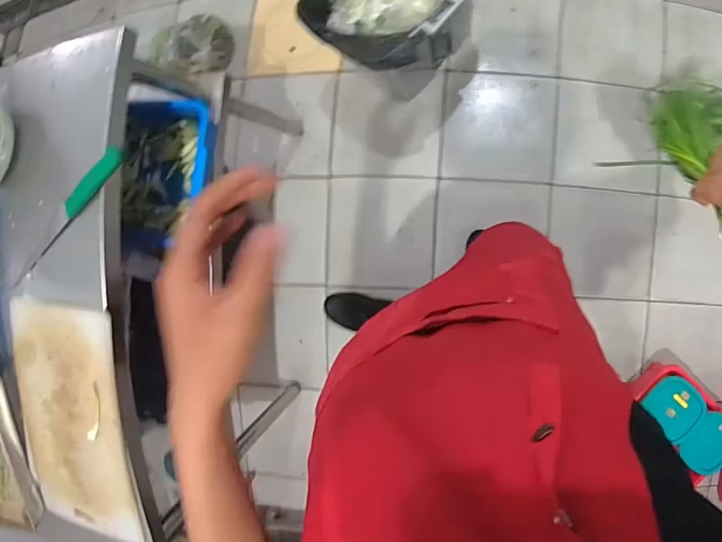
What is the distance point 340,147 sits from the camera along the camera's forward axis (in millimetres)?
1434

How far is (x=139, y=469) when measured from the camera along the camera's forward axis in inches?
26.55

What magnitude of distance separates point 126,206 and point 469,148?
0.868 meters

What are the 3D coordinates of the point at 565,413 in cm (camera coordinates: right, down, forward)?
(11.9, 8.5, 28.1)

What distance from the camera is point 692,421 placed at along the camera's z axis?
1095mm

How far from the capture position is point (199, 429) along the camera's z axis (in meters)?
0.316

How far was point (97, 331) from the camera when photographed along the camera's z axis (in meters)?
0.617

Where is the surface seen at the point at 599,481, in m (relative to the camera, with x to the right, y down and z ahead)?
(0.116, 0.107, 0.226)

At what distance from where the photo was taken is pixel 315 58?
141.9cm

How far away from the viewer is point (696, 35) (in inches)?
45.12

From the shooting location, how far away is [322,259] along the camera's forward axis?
58.08 inches

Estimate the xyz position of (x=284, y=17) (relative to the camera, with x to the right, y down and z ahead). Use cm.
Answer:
(-28.2, -75.9, 144.9)

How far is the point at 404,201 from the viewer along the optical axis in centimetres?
140.1
